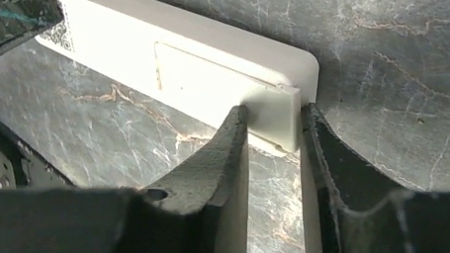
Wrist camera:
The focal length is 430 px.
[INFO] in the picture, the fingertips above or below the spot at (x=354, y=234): above
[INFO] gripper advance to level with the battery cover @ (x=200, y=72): 1.3cm
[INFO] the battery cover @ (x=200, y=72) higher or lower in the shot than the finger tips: higher
